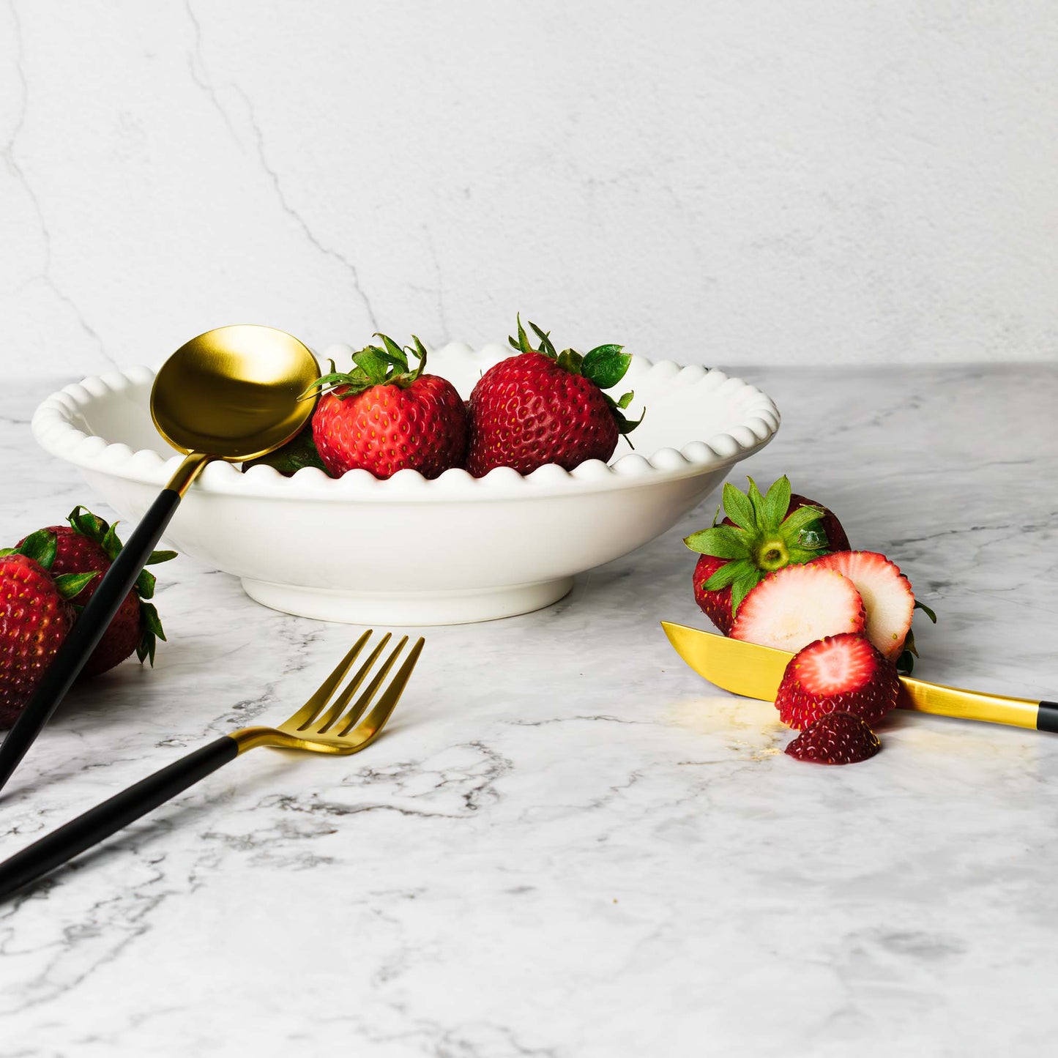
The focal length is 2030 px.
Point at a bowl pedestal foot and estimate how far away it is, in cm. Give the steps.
Pixel: (408, 602)
Edges: (255, 599), (566, 592)
Size in the image = sqrt((566 - 255)^2 + (599 - 592)^2) = 311 px
Physical size: about 9.7 cm
Depth = focal length * physical size / size in the image = 2030 * 9.7 / 311 = 63.3 cm
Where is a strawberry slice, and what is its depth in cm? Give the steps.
Pixel: (799, 608)
Edges: (731, 625), (859, 597)
Size in the image = sqrt((859 - 731)^2 + (625 - 597)^2) = 131 px
Physical size: about 3.6 cm
Depth = focal length * physical size / size in the image = 2030 * 3.6 / 131 = 55.8 cm
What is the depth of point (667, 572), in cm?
69.0
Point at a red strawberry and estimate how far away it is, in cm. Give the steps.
Pixel: (547, 408)
Edges: (471, 435), (627, 367)
Size in the image = sqrt((627 - 471)^2 + (435 - 367)^2) = 170 px
Physical size: about 5.2 cm
Depth = focal length * physical size / size in the image = 2030 * 5.2 / 170 = 62.1 cm
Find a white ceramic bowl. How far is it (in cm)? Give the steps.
Pixel: (414, 512)
Edges: (54, 454), (774, 433)
Size in the image = sqrt((774 - 54)^2 + (454 - 433)^2) = 720 px
Physical size: about 21.4 cm
Depth = focal length * physical size / size in the image = 2030 * 21.4 / 720 = 60.3 cm
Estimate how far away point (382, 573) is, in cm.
60.4
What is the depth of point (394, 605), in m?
0.63
